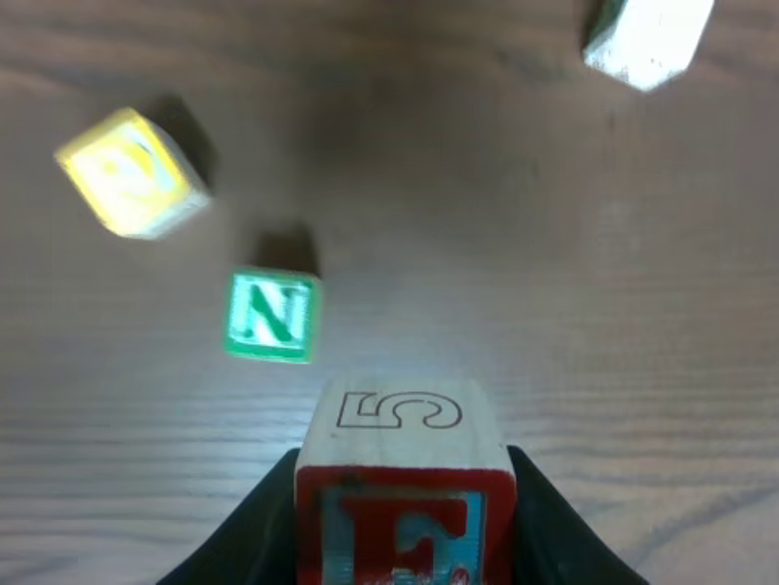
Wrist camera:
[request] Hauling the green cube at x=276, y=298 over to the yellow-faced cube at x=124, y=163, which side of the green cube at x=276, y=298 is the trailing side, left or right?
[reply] Right
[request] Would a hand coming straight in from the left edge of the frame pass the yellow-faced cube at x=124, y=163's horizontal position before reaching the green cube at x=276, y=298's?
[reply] Yes
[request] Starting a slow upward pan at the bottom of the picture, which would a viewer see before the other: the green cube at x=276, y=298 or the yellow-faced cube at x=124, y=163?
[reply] The green cube
